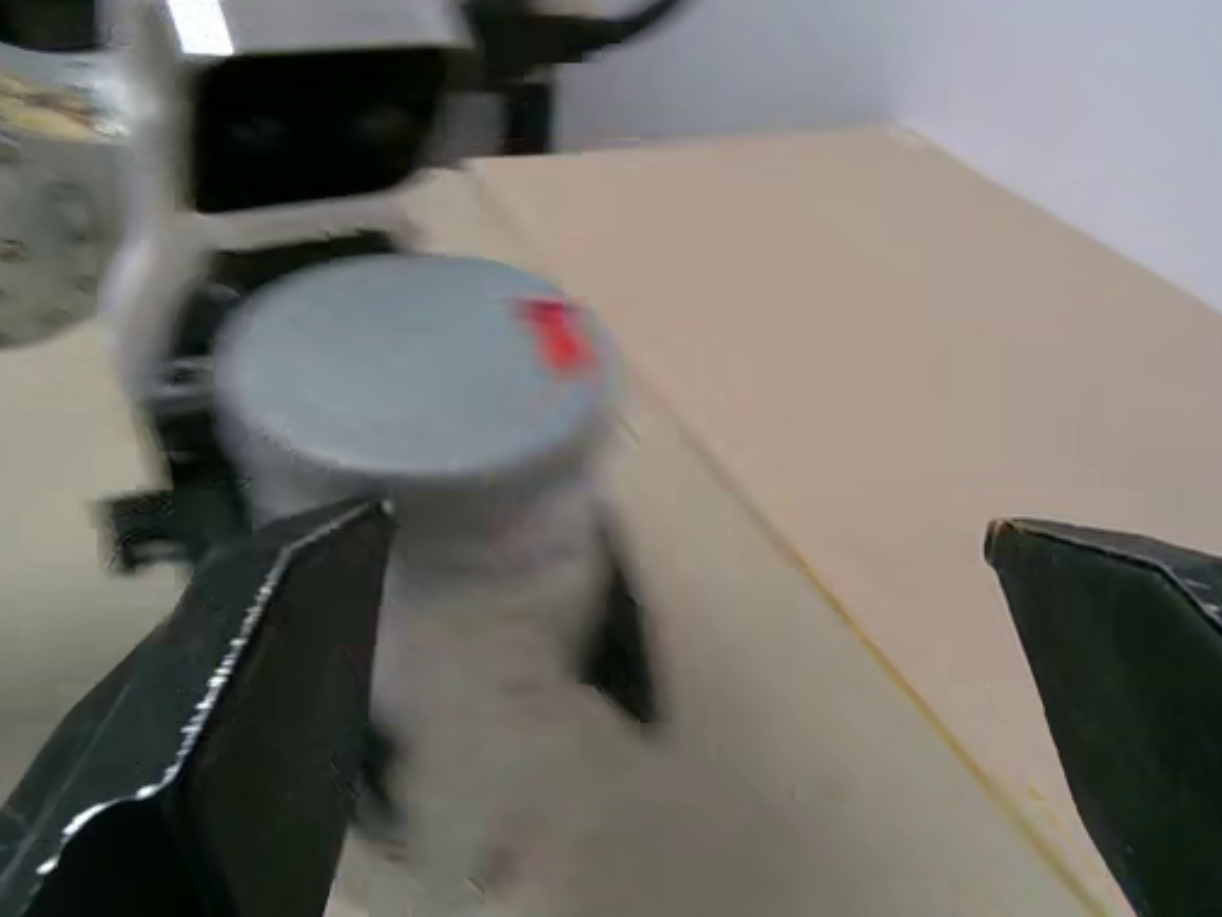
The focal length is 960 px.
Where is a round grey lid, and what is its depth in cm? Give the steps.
Pixel: (389, 372)
Edge pixels: (217, 373), (614, 373)
Apparent size = 614 - 217 = 397 px
Real size ≈ 5.2 cm
Distance from the camera = focal length * real size / apparent size = 960 * 5.2 / 397 = 12.6 cm
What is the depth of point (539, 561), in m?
0.126
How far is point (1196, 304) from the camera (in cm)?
63.2
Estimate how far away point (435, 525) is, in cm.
11.4
